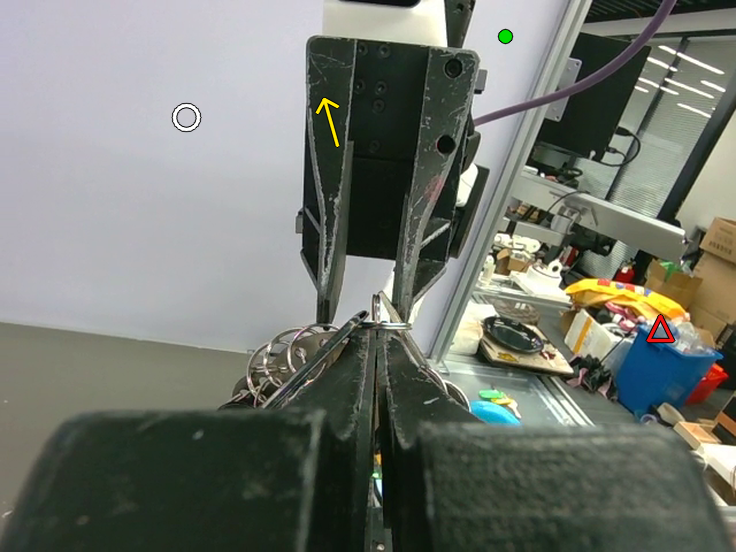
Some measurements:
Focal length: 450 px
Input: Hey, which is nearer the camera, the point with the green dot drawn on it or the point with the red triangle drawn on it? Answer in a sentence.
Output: The closer one is the point with the green dot drawn on it.
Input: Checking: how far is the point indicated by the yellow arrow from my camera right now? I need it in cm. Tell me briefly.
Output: Depth: 19.2 cm.
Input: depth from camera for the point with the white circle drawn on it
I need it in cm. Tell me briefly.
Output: Around 67.1 cm.
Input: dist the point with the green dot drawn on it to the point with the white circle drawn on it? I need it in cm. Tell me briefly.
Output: Roughly 51.2 cm in a straight line.
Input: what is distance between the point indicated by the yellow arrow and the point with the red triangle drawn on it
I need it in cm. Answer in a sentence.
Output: I get 298.9 cm.
